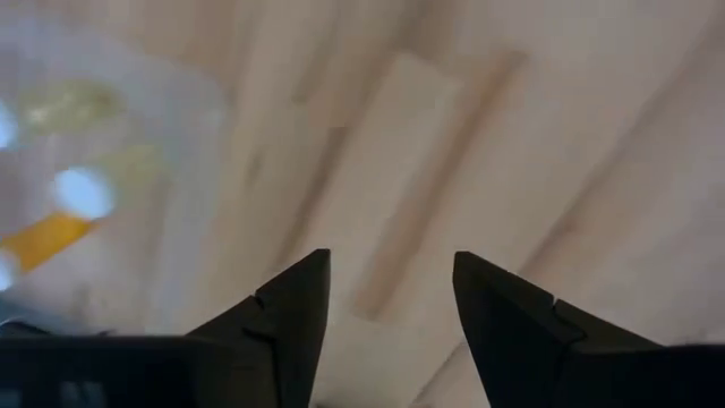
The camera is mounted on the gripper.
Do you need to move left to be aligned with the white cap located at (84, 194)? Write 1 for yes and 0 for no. 1
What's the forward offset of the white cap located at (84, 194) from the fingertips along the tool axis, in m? 0.064
